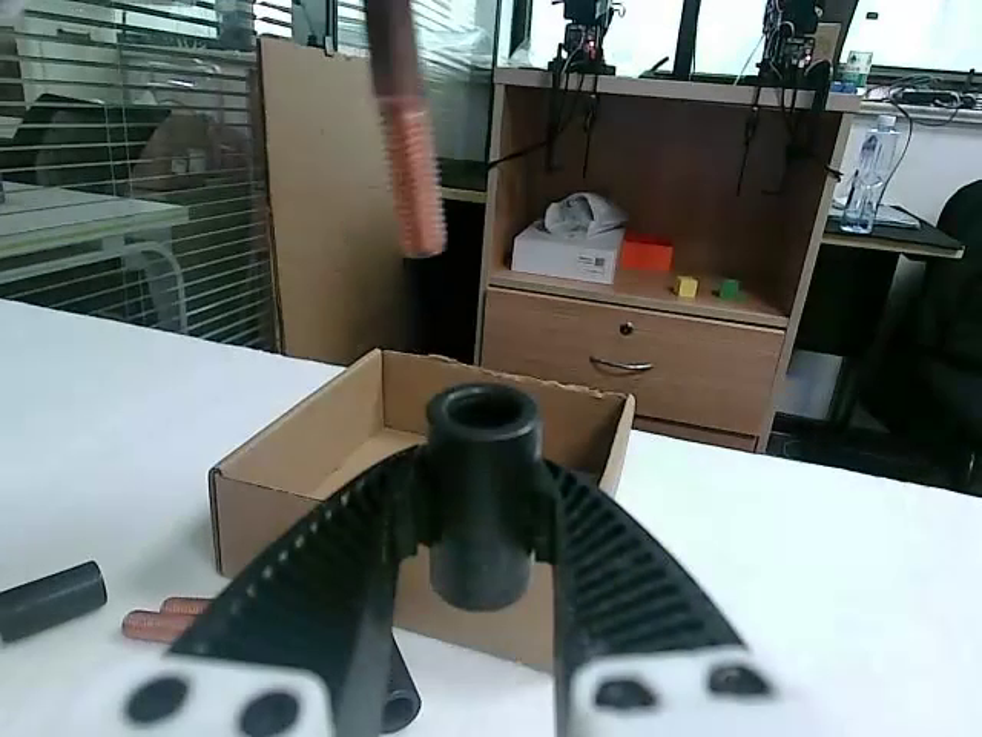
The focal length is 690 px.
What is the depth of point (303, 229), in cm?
128.9
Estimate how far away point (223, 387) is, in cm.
47.4
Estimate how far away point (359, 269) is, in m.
1.52
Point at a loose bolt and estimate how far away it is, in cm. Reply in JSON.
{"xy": [161, 622], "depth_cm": 25.8}
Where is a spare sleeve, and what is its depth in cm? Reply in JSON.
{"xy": [46, 601], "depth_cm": 25.5}
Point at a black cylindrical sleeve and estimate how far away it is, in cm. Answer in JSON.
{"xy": [484, 475], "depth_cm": 11.8}
